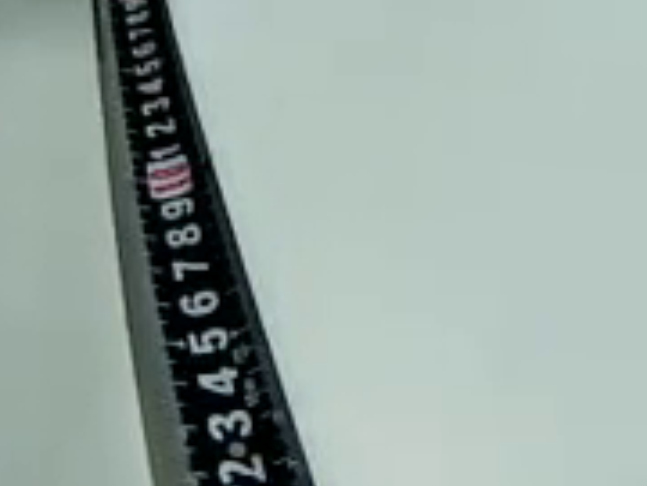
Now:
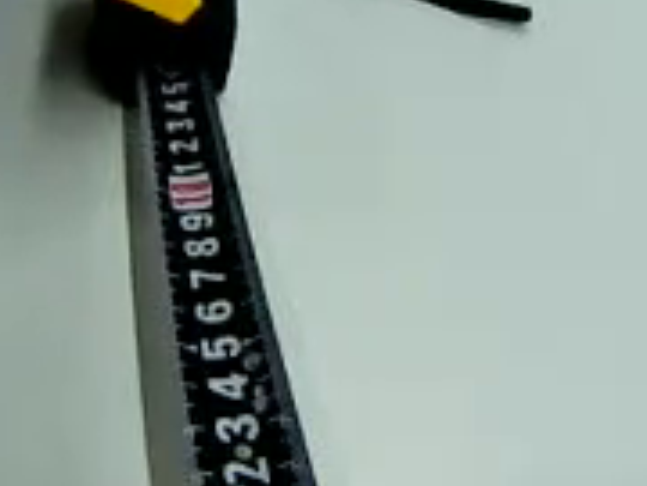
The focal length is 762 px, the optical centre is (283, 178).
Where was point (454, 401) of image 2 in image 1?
[337, 162]
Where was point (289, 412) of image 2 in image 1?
[191, 134]
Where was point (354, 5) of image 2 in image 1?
out of view
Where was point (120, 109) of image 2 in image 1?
out of view
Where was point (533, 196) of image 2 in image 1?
[421, 32]
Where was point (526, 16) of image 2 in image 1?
out of view
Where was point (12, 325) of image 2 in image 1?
out of view
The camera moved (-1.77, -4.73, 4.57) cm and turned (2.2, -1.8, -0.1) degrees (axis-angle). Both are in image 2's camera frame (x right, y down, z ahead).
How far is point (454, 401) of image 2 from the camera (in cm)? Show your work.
Match in image 1: (337, 162)
Lens distortion: too large to triangulate
Estimated depth: about 16.7 cm
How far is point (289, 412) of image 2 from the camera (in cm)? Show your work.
Match in image 1: (191, 134)
Lens distortion: too large to triangulate
Estimated depth: about 13.8 cm
